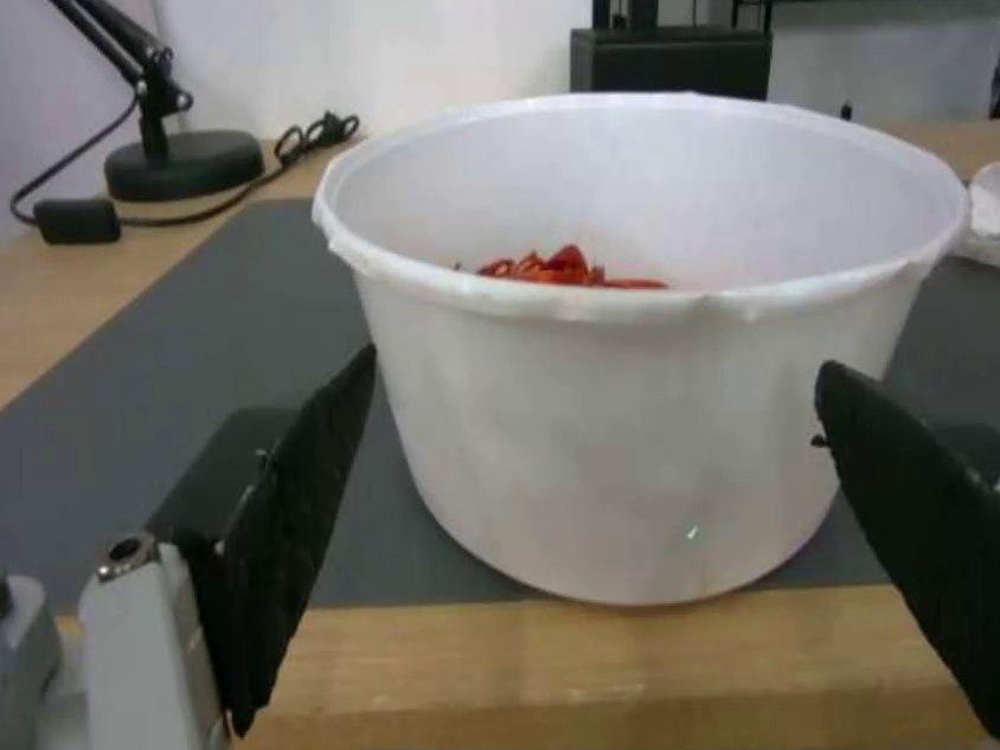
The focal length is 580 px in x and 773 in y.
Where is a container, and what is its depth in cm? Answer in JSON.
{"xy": [607, 442], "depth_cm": 15.7}
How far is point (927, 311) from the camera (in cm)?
33.3
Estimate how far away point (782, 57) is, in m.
2.678
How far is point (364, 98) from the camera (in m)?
0.725
